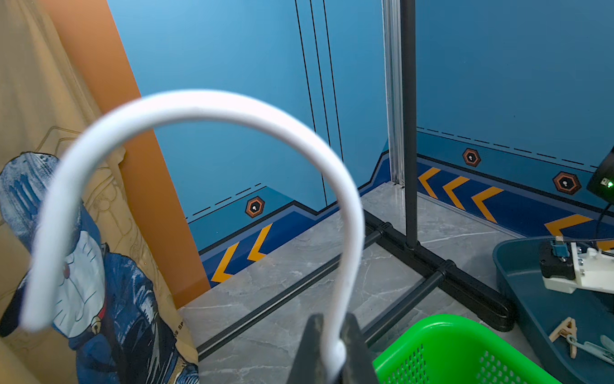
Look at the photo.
### Compare the depth of the spot at x=469, y=306 and the spot at x=336, y=376; which is closer to the camera?
the spot at x=336, y=376

### Please report the distance between the lens and the spot at x=292, y=70. (in millimetres)
~638 millimeters

### the depth at the spot at x=35, y=134 (millimetres)?
~302 millimeters

### Check: the spot at x=441, y=358 nearer than 960 millimeters to camera? Return a boolean.
true

